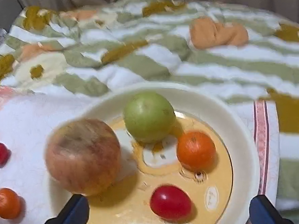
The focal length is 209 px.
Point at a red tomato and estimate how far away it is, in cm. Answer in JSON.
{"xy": [170, 203], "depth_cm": 15.8}
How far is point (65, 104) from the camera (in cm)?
29.8
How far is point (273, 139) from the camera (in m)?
0.213
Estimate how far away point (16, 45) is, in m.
0.874
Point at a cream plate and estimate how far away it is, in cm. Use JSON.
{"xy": [244, 147], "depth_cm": 18.1}
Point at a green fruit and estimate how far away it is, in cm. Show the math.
Pixel: (149, 116)
Edge pixels: (125, 127), (173, 108)
Size in pixels = √((173 - 125)² + (127 - 108)²) = 52 px
Real size ≈ 5.0 cm
Depth = focal length × real size / size in pixels = 209 × 5.0 / 52 = 20.1 cm
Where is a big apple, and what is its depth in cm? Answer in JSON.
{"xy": [84, 161], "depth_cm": 14.9}
